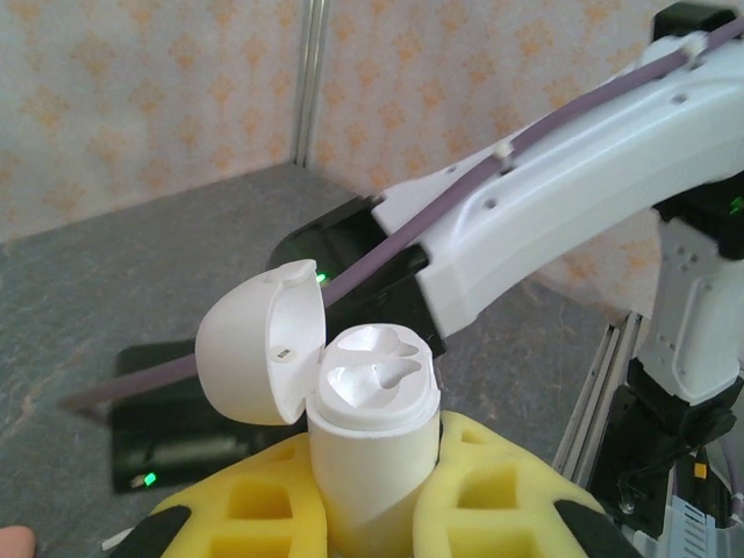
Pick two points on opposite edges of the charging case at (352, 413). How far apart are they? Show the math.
Physical size ≈ 4.1 cm
Endpoints: (243, 284), (417, 490)
Size in pixels = √((417 − 243)² + (490 − 284)²) = 270 px
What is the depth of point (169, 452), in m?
0.198
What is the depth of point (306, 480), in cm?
6.8
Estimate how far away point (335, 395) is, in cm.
6.6
